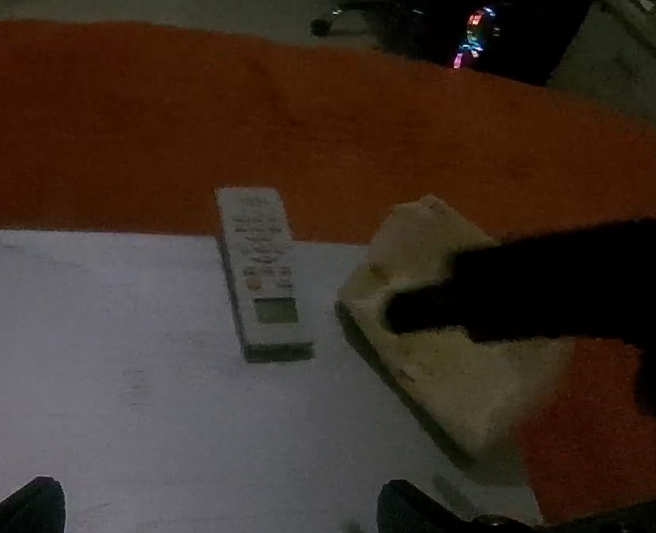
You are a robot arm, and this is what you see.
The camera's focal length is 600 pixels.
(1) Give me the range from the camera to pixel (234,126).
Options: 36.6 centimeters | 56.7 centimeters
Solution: 56.7 centimeters
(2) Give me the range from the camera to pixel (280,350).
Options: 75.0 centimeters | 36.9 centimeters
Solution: 36.9 centimeters
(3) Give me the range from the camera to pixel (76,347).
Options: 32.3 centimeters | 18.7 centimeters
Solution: 32.3 centimeters
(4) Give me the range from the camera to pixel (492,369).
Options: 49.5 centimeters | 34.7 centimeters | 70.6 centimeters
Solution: 34.7 centimeters
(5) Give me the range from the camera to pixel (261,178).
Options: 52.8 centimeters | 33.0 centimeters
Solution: 52.8 centimeters
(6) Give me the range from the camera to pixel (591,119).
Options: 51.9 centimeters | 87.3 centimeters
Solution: 87.3 centimeters
